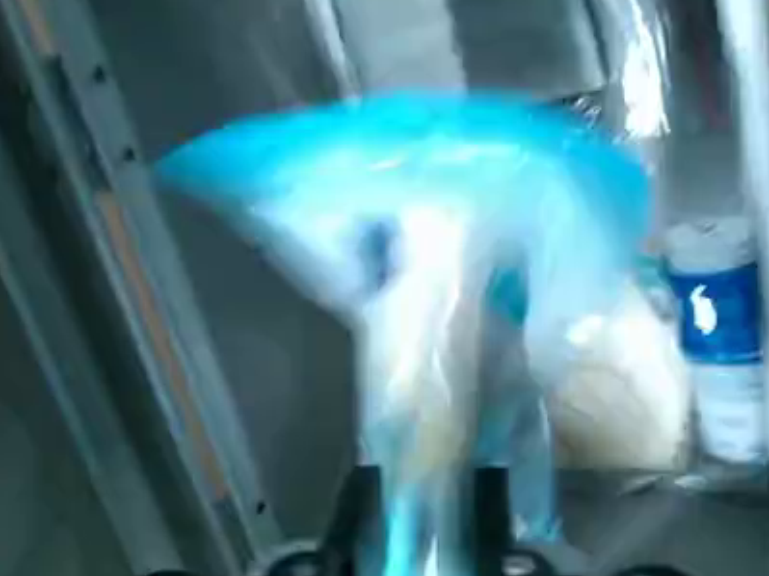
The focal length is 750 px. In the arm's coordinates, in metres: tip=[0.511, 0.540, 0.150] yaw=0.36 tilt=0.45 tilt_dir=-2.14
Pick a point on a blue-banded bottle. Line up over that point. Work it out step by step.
Blue-banded bottle: at (719, 334)
Going straight down, the gripper lands at: (431, 501)
Error right in the image ≈ 0.051 m
Error up in the image ≈ -0.006 m (as if seen from straight overhead; perspective puts the point's pixel above the landing spot)
Image right, in the arm's axes = (cos(yaw), sin(yaw)) = (cos(0.36), sin(0.36)) = (0.936, 0.352)
Image up, in the arm's axes = (-sin(yaw), cos(yaw)) = (-0.352, 0.936)
Move = error right × image right + error up × image up = 0.051 × (0.936, 0.352) + (-0.006) × (-0.352, 0.936) = (0.050, 0.012) m
Target = tip + move = (0.511, 0.540) + (0.050, 0.012) = (0.561, 0.552) m
Length of the move = √(0.050² + 0.012²) = 0.051 m
Already lined up (within 0.02 m)? 0.051 ≥ 0.02, so no
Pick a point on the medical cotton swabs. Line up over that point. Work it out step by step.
Medical cotton swabs: at (415, 191)
Going straight down, the gripper lands at: (431, 501)
Error right in the image ≈ -0.010 m
Error up in the image ≈ 0.061 m
Image right, in the arm's axes = (cos(yaw), sin(yaw)) = (cos(0.36), sin(0.36)) = (0.936, 0.352)
Image up, in the arm's axes = (-sin(yaw), cos(yaw)) = (-0.352, 0.936)
Move = error right × image right + error up × image up = -0.010 × (0.936, 0.352) + 0.061 × (-0.352, 0.936) = (-0.031, 0.054) m
Target = tip + move = (0.511, 0.540) + (-0.031, 0.054) = (0.480, 0.594) m
Length of the move = √((-0.031)² + 0.054²) = 0.062 m
Already lined up (within 0.02 m)? 0.062 ≥ 0.02, so no
